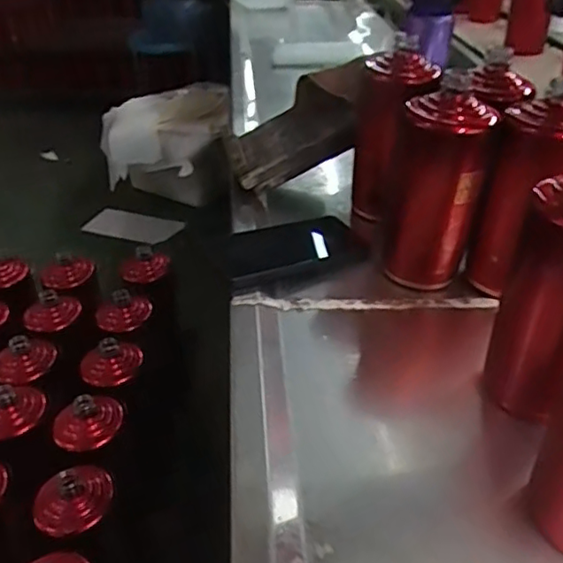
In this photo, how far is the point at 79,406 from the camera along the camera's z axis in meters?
0.68

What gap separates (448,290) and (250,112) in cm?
57.2

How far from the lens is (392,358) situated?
59.8 cm

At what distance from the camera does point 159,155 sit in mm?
1891

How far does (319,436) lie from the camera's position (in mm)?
626

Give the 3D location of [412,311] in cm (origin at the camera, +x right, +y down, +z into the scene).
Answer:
(12.6, 2.9, 57.4)

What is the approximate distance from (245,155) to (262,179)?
0.170 ft

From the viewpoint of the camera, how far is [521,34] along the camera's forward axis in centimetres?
123.4

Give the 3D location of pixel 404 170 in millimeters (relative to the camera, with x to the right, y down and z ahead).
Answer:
(121, -109, 586)

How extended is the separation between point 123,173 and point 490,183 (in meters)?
1.62

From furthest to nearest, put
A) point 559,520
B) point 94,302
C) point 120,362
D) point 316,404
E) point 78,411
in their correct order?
point 94,302 → point 120,362 → point 78,411 → point 316,404 → point 559,520

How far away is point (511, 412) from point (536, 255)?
0.448ft

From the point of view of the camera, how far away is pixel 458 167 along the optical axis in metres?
0.52

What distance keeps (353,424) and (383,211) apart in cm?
22.8

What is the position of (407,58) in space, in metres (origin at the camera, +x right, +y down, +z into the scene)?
(0.132, -0.233, 0.625)

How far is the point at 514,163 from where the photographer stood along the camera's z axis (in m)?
0.52

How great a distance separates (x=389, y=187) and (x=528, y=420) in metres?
0.27

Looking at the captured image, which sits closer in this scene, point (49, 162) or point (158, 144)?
point (158, 144)

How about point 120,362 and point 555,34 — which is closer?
point 120,362

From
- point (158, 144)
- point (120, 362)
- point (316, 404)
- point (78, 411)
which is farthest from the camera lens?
point (158, 144)

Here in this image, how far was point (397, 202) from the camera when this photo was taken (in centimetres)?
60.8

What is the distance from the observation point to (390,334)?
0.58m

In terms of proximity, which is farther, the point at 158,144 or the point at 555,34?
the point at 158,144
